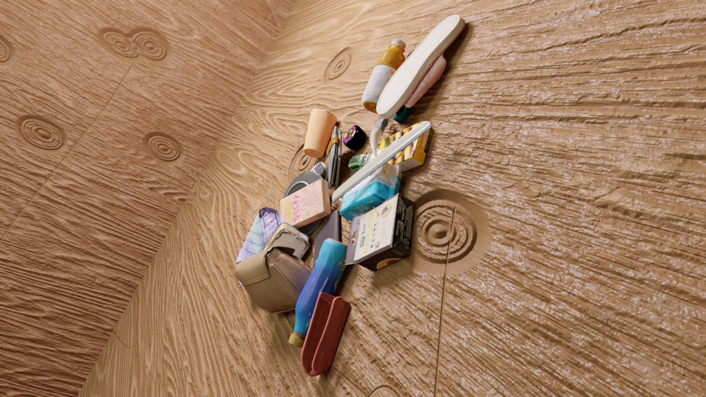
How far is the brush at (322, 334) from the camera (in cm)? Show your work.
Edge pixels: (337, 296), (310, 375)
True span parallel to the image plane ≈ 15.2 cm
Span in pixels = √((337 − 310)² + (375 − 296)²) = 83 px
Focal length ≈ 510 px
Depth = focal length × true span / span in pixels = 510 × 15.2 / 83 = 93.4 cm
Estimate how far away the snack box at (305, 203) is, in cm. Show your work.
Edge pixels: (280, 217), (329, 194)
True span parallel to the image plane ≈ 13.0 cm
Span in pixels = √((329 − 280)² + (217 − 194)²) = 54 px
Depth = focal length × true span / span in pixels = 510 × 13.0 / 54 = 122.8 cm
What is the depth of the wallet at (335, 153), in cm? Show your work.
Edge pixels: (335, 125), (331, 187)
True span parallel to the image plane ≈ 15.5 cm
Span in pixels = √((335 − 331)² + (187 − 125)²) = 62 px
Depth = focal length × true span / span in pixels = 510 × 15.5 / 62 = 127.5 cm
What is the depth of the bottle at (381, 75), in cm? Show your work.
Edge pixels: (401, 40), (365, 108)
True span parallel to the image plane ≈ 18.7 cm
Span in pixels = √((401 − 365)² + (108 − 40)²) = 77 px
Depth = focal length × true span / span in pixels = 510 × 18.7 / 77 = 123.9 cm
